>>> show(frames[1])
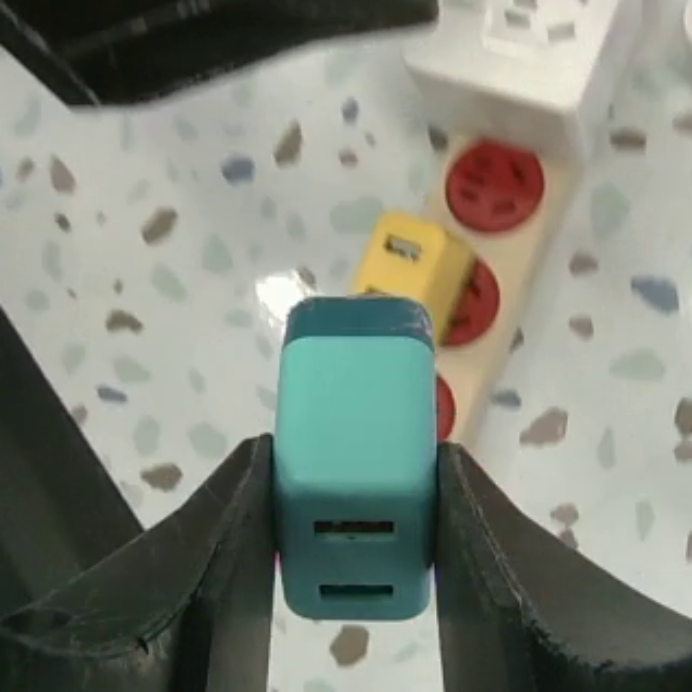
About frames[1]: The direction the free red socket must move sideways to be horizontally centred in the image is left.
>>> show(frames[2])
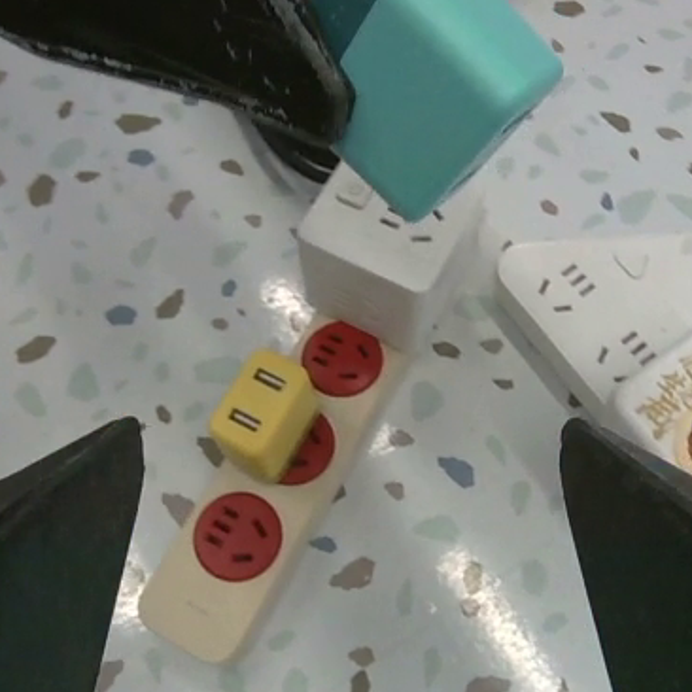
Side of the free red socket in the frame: left.
